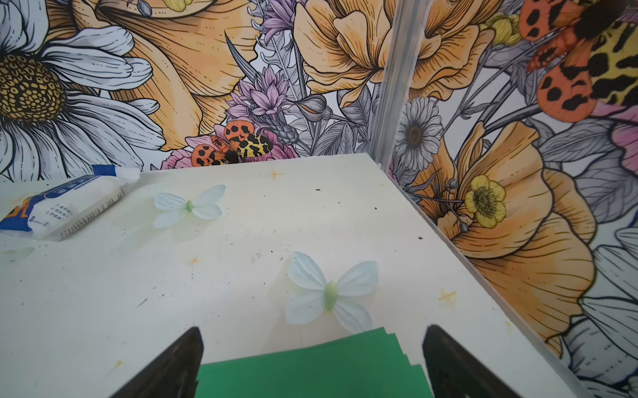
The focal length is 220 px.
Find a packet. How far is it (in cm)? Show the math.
Location: (52, 214)
Endpoints: (61, 184), (82, 225)
Apparent span = sqrt((82 - 61)**2 + (225 - 184)**2) = 46 px
Physical span ~ 5.8 cm
Distance = focal length * physical span / apparent span = 220 * 5.8 / 46 = 27.7 cm
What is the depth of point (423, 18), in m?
0.349
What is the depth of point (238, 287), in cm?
23.8
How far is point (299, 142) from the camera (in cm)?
46.2
